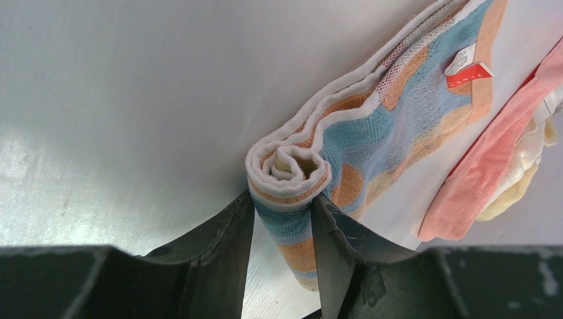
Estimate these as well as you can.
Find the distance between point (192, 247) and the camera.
~7.6 cm

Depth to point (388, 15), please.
~14.1 cm

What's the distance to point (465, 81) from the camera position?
~19.2 cm

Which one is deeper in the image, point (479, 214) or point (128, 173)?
point (479, 214)

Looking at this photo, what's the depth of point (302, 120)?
~13.8 cm

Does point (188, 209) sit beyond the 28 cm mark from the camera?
no

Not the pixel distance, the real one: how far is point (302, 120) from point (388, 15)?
~6.8 cm

